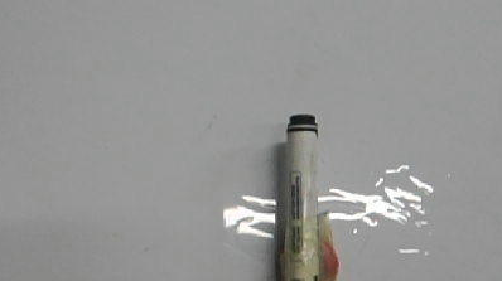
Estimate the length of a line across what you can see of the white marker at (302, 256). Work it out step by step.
Physical span ~ 1.5 cm
Edge pixels: (286, 256), (318, 256)
Span in pixels = 318 - 286 = 32 px
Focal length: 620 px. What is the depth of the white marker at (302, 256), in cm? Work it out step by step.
Depth = focal length * physical span / span in pixels = 620 * 1.5 / 32 = 29.1 cm
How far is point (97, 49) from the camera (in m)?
0.320
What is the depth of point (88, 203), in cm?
31.7
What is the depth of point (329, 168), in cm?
32.1
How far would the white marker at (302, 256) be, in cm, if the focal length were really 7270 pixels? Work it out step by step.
Depth = focal length * physical span / span in pixels = 7270 * 1.5 / 32 = 340.8 cm
